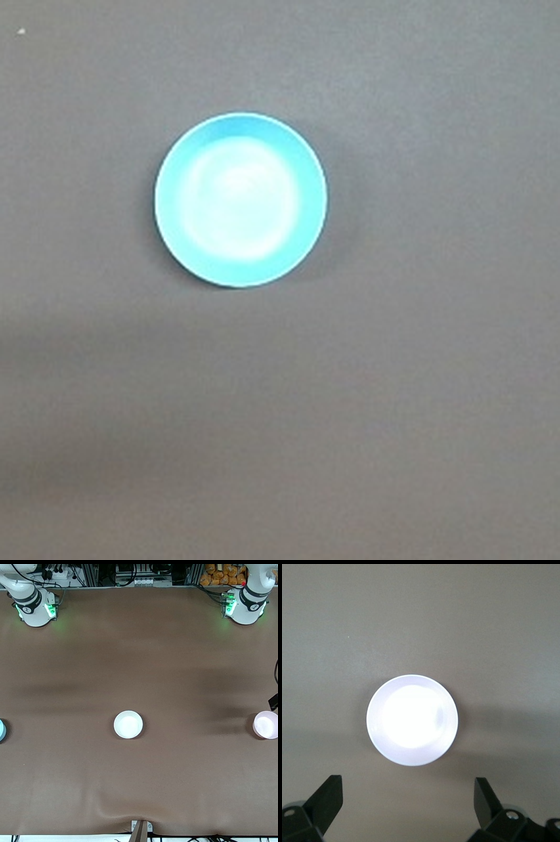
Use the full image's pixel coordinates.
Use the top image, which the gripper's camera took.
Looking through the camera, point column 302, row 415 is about 64 cm away.
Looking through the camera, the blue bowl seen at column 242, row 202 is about 62 cm away.
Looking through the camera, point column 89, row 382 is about 62 cm away.
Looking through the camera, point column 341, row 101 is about 62 cm away.
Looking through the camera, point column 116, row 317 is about 62 cm away.
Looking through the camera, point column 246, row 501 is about 64 cm away.
